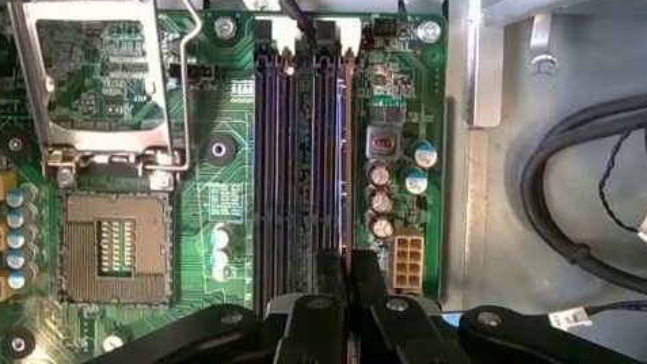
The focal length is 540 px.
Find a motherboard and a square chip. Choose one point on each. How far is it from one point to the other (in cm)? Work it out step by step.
Motherboard: at (29, 256), depth ≈ 19.2 cm
Square chip: at (115, 243), depth ≈ 19.4 cm
Difference across the image ≈ 3.2 cm
Depth difference = 19.4 - 19.2 = 0.2 cm
Straight-line distance = √(difference across the image² + depth difference²) = √(3.2² + 0.2²) = 3.2 cm
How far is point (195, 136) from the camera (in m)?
0.192
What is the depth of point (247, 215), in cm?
19.4
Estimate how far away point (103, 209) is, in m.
0.193
